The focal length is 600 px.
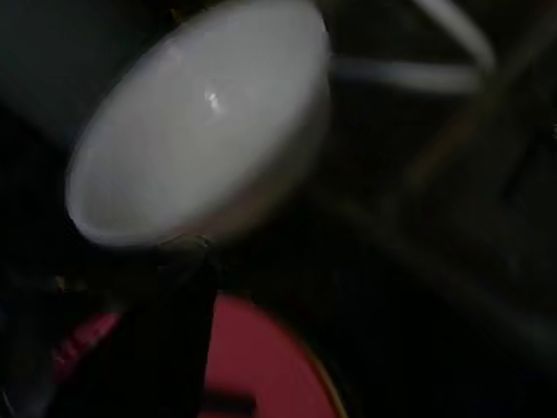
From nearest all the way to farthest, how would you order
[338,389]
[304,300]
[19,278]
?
[338,389] → [304,300] → [19,278]

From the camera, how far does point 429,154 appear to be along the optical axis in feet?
1.74

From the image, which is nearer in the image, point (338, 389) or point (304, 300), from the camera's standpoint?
point (338, 389)

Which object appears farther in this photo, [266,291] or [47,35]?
[47,35]

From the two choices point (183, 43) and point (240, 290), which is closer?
point (240, 290)

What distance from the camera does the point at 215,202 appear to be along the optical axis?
0.819 feet

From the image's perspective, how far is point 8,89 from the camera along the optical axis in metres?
0.39

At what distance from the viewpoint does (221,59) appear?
1.144 feet

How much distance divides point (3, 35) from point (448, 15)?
25.4 cm

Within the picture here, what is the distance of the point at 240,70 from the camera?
344 mm

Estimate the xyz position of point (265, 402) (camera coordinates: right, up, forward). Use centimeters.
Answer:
(-0.4, -6.5, 20.7)

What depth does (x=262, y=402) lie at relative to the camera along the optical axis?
0.681ft

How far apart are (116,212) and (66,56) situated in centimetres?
11.9

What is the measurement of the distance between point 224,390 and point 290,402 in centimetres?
3.1

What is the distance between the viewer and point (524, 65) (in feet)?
1.82

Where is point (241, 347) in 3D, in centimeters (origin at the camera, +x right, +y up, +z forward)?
(-1.3, -5.1, 22.6)

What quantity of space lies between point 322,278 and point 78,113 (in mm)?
230

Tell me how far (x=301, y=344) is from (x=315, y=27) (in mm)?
156

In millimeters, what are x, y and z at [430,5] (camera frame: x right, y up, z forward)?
(82, 111, 315)

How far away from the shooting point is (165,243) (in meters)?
0.27

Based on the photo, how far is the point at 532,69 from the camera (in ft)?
1.79

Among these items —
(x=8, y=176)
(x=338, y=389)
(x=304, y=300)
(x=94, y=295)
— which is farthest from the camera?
(x=8, y=176)

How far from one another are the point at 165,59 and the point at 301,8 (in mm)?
99
